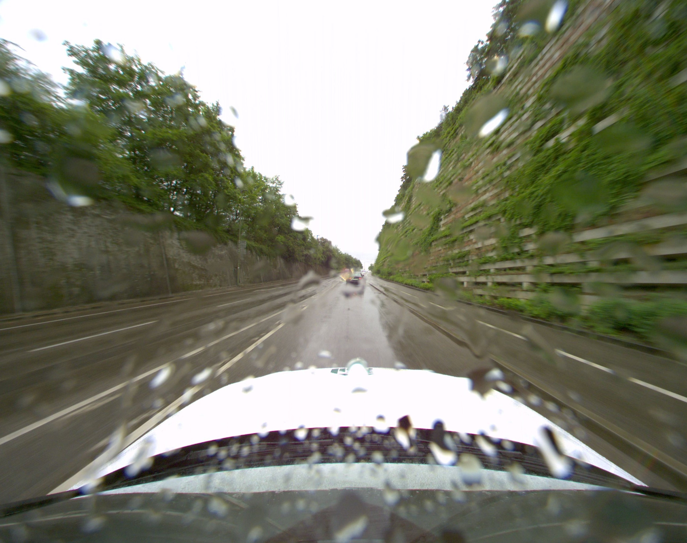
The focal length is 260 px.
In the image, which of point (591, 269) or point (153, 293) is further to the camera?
point (153, 293)

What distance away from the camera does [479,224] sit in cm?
1233

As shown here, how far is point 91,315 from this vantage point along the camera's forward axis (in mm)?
8906

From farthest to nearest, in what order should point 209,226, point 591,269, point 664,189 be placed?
point 209,226 > point 591,269 > point 664,189

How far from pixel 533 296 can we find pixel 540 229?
2808 millimetres

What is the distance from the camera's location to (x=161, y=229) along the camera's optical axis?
14590 millimetres

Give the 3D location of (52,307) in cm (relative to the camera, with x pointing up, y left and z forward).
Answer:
(-127, 1028, 892)

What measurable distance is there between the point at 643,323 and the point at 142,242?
18219 mm

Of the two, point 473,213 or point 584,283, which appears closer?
point 584,283

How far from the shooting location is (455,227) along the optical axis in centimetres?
1735

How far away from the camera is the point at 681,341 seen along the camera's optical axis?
404cm

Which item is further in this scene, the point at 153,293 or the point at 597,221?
the point at 153,293

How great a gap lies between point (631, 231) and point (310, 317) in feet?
28.5

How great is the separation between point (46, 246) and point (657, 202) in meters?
17.9

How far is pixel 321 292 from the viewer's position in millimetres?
18018

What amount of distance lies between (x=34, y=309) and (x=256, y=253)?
1778 centimetres

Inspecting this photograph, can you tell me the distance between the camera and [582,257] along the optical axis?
7.18m

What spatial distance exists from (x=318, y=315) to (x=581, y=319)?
24.0 ft

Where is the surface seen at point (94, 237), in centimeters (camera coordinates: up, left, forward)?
(135, 1075, 1088)

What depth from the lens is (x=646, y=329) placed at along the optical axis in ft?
15.3

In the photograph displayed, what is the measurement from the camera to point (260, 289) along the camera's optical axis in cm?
1949

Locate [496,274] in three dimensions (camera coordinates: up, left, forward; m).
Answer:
(-0.21, -6.42, 11.16)

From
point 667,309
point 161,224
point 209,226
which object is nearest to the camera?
point 667,309
